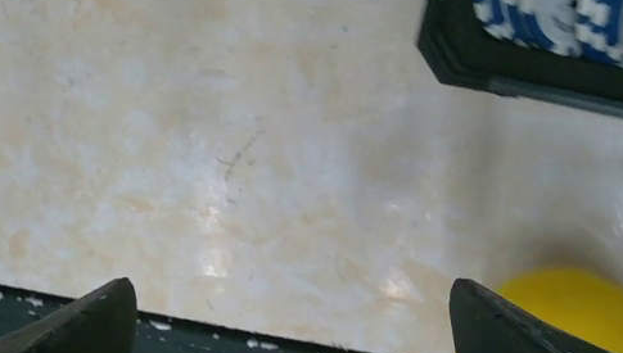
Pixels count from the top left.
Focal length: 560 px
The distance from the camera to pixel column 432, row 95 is 24.4 cm.
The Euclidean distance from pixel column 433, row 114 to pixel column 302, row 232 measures 8.6 cm.
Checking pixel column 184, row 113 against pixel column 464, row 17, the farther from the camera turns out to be pixel column 184, row 113.
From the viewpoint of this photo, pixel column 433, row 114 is 24.5 cm away.
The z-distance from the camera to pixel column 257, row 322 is 29.6 cm.
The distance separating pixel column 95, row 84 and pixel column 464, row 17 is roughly 20.0 cm.
